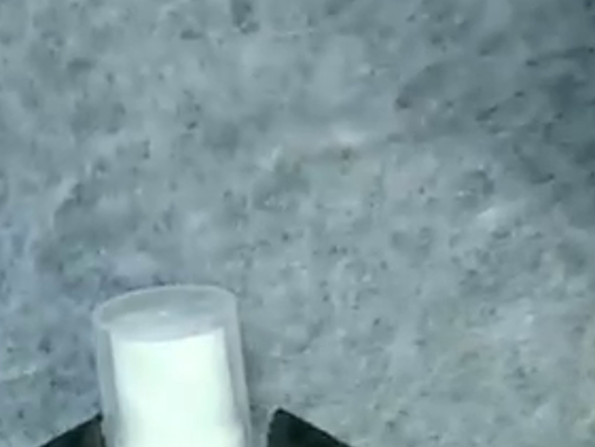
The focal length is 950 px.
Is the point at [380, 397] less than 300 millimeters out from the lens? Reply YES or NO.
YES
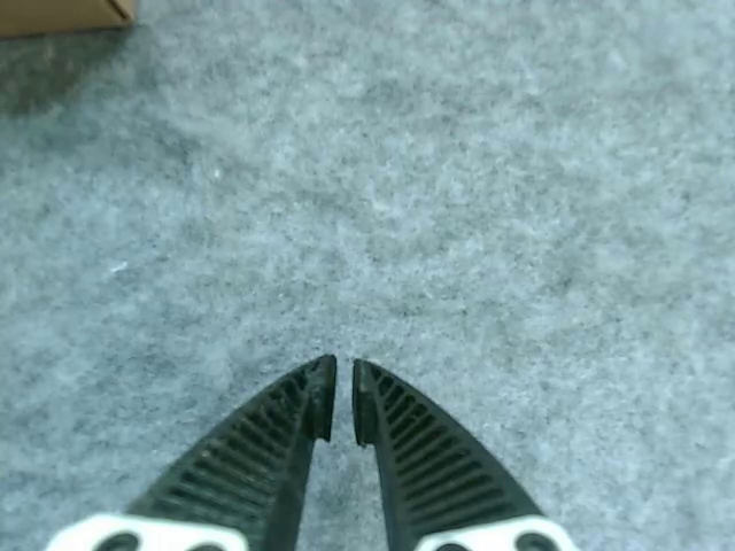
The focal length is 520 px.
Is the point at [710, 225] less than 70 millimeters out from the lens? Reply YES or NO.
NO
